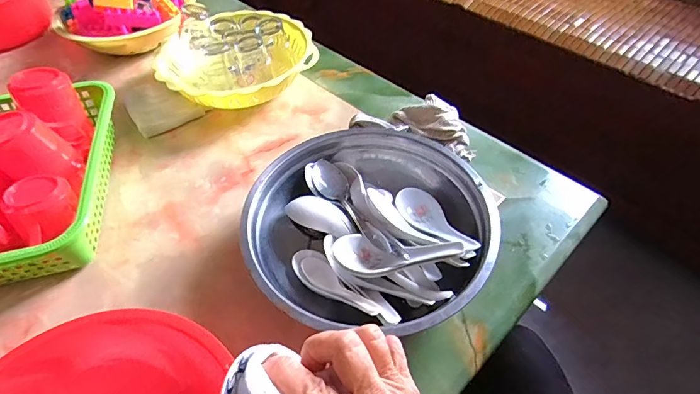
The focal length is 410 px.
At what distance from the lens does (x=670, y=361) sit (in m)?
1.06

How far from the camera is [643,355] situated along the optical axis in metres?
1.09

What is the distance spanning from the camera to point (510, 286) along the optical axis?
0.44 m

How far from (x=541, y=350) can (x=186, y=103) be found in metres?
0.61

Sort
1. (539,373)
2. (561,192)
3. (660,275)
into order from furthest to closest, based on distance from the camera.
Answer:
1. (660,275)
2. (561,192)
3. (539,373)

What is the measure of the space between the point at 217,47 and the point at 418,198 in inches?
14.72

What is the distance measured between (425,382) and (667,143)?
0.85 m

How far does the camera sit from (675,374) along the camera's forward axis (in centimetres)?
105.7

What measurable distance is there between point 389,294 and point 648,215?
3.017 feet

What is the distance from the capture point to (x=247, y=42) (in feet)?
1.98

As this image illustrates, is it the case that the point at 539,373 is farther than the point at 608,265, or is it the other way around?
the point at 608,265

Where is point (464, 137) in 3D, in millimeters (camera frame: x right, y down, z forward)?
(158, -82, 560)

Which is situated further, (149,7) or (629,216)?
(629,216)

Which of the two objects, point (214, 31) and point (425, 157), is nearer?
point (425, 157)

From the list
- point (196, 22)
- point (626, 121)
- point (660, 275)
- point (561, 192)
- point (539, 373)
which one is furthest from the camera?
point (660, 275)

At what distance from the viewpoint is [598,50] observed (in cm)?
82.2

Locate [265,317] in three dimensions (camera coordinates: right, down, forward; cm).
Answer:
(-9.0, 12.8, 43.0)

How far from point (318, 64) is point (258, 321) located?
19.47 inches

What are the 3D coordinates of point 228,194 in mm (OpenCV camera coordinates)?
(-162, -4, 538)

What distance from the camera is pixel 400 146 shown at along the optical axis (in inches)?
19.87

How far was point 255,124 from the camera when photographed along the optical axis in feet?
2.06

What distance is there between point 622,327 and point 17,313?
131.2cm

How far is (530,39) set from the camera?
914 mm
